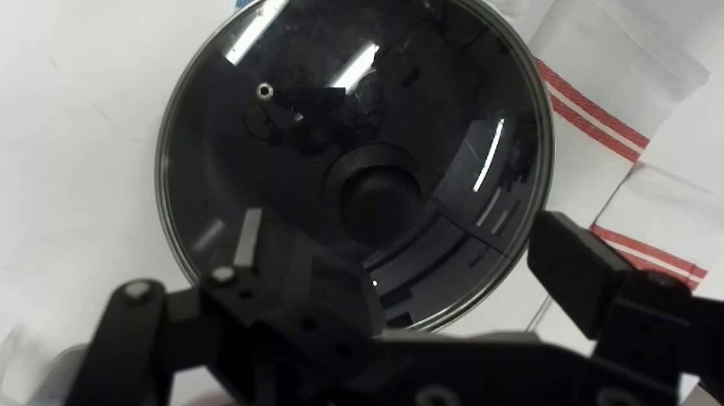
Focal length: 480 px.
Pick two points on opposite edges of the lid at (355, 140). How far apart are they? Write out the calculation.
True size ≈ 23.8 cm
Endpoints: (177, 89), (545, 196)
Size in the image = √((545 - 177)² + (196 - 89)²) = 383 px
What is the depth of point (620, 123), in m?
0.419
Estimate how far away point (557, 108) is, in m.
0.408
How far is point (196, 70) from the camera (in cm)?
28.2
